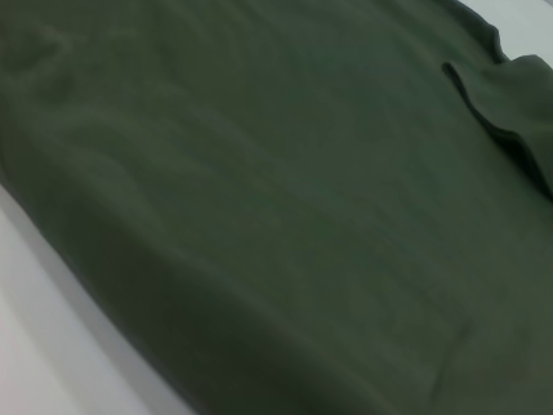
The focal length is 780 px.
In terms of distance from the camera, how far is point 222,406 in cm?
23.4

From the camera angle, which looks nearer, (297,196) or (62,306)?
(62,306)

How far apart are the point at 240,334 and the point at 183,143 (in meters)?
0.099

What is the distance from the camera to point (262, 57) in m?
0.407

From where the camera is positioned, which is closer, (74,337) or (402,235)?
(74,337)

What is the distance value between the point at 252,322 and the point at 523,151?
29.1cm

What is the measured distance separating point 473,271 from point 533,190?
0.410 ft

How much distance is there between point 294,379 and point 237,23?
0.240 meters

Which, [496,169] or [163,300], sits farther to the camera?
[496,169]

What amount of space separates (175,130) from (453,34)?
350mm

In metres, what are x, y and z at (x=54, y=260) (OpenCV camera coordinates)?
(-0.069, 0.017, 0.245)

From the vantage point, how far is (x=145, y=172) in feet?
0.930

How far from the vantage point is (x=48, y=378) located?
21.0cm

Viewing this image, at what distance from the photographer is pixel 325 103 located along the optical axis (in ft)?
1.329

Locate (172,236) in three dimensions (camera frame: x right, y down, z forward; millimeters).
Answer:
(-35, 10, 263)

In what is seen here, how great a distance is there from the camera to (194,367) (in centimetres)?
23.6

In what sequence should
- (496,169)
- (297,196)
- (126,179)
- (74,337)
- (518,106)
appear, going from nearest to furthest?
(74,337) → (126,179) → (297,196) → (496,169) → (518,106)

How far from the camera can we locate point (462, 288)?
33.6 cm

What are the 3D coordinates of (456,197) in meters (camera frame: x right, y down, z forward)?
(0.091, -0.005, 0.397)

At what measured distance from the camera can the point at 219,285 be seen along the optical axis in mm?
247

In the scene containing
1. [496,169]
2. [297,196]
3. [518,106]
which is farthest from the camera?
[518,106]

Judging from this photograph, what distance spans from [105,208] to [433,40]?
37.7cm

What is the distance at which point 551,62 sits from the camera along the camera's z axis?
0.717 metres
